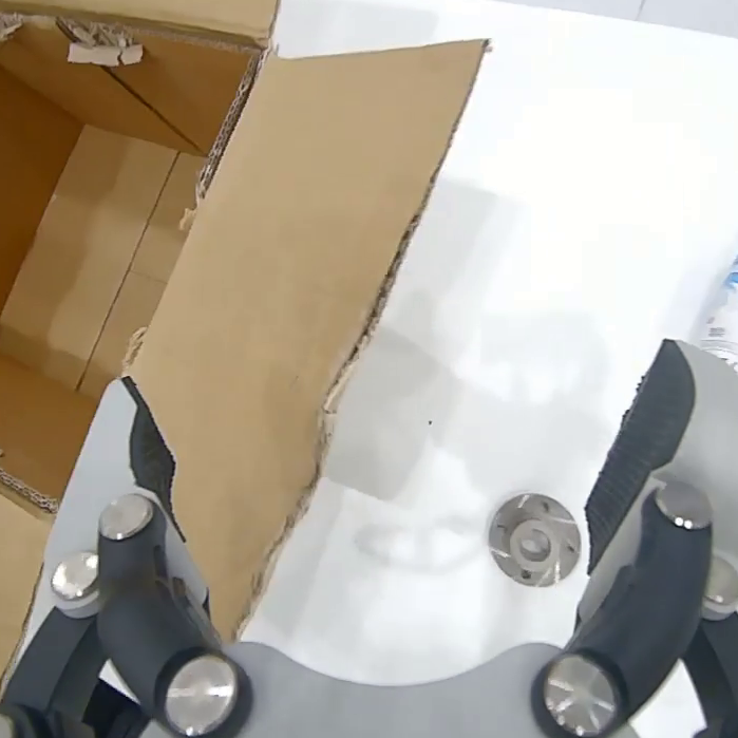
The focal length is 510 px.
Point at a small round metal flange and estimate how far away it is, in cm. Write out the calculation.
Location: (533, 545)
Endpoints: (500, 570), (567, 512)
Size in pixels = √((567 - 500)² + (570 - 512)²) = 89 px
True size ≈ 5.5 cm
Distance = focal length × true size / size in pixels = 510 × 5.5 / 89 = 31.5 cm
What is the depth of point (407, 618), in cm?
33.3
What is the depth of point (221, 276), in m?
0.209
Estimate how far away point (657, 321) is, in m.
0.326
